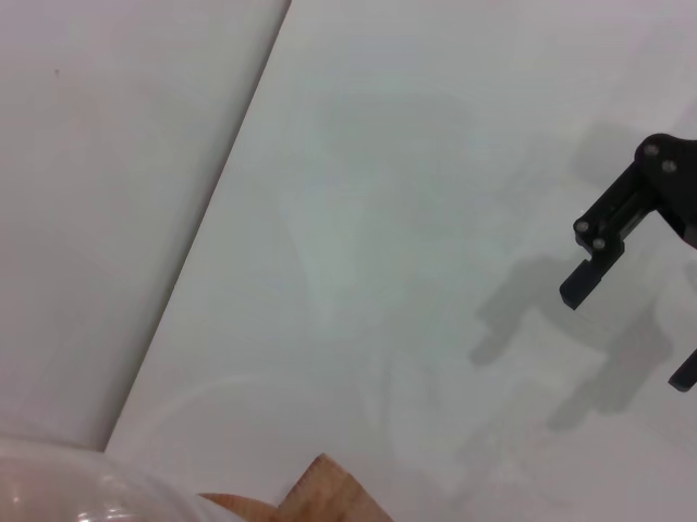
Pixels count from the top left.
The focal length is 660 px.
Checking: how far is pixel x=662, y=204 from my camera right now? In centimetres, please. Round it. ~27 centimetres
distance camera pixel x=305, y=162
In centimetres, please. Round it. ~46 centimetres
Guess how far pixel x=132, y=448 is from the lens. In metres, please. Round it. ~0.39 metres
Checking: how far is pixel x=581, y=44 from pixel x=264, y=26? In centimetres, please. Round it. ~23 centimetres
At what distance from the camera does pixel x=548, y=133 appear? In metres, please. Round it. ~0.44 metres
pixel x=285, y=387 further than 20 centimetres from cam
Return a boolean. true
